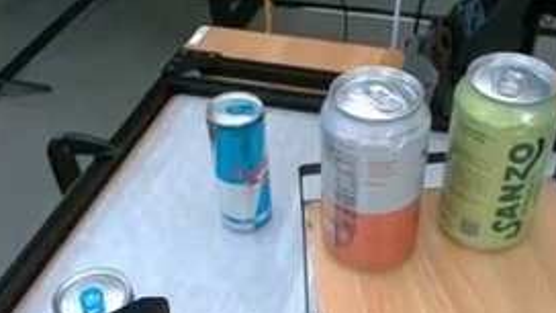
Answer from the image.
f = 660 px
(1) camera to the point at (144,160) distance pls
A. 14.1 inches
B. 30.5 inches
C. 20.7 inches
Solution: B
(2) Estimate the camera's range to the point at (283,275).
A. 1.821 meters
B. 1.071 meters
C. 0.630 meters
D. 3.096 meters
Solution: C
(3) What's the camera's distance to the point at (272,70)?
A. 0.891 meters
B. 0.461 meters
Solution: A
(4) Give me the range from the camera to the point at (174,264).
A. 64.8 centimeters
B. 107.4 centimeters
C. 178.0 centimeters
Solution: A
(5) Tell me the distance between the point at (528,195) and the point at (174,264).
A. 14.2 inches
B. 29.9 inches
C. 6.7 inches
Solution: A
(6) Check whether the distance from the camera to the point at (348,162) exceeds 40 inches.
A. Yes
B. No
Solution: B
